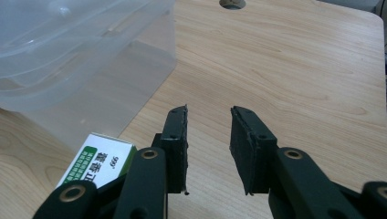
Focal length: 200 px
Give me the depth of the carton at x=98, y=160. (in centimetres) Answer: 10.1 centimetres.
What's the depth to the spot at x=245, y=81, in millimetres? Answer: 257 millimetres.
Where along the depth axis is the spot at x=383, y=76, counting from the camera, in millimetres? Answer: 263 millimetres.
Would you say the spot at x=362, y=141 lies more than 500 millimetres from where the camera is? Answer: No.
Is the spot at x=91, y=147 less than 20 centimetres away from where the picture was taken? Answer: Yes.
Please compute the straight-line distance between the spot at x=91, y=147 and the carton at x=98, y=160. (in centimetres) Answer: 0.9 centimetres.
